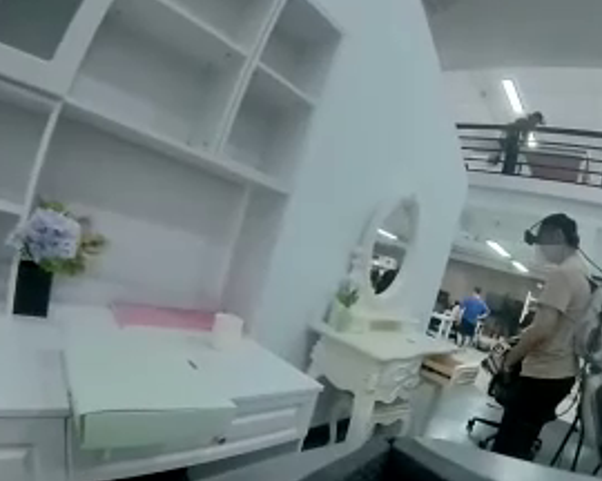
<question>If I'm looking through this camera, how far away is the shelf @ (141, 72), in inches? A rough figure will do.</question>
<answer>38 inches</answer>
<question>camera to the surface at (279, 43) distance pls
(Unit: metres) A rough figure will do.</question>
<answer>1.23 metres</answer>
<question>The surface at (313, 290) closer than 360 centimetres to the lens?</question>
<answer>yes</answer>
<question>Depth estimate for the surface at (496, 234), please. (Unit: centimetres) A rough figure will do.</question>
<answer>443 centimetres</answer>
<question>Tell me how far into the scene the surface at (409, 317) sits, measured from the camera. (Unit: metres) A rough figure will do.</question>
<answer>2.09 metres</answer>
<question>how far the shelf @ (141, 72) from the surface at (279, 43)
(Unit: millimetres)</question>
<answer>527 millimetres</answer>
